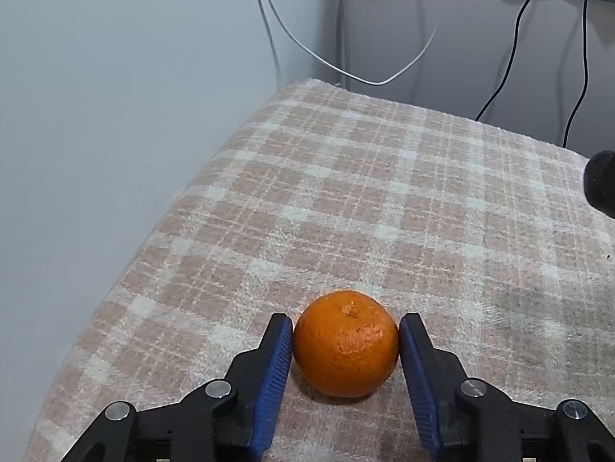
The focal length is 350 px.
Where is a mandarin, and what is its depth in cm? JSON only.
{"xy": [347, 342], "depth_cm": 10.6}
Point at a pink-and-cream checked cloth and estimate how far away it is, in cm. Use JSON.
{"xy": [466, 209], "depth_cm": 19.7}
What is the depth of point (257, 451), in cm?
6.4
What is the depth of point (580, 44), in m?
0.32
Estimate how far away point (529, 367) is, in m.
0.13
